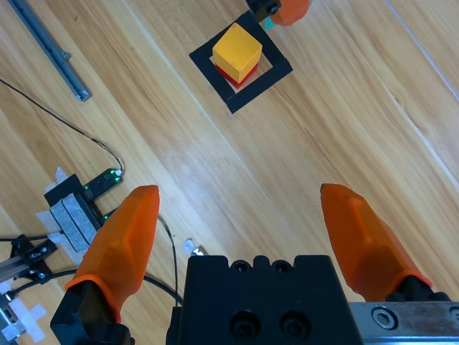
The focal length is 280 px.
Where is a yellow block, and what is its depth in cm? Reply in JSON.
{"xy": [237, 52], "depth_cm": 30.8}
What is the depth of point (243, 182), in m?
0.387
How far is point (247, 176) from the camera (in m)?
0.387
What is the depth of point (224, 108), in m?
0.386
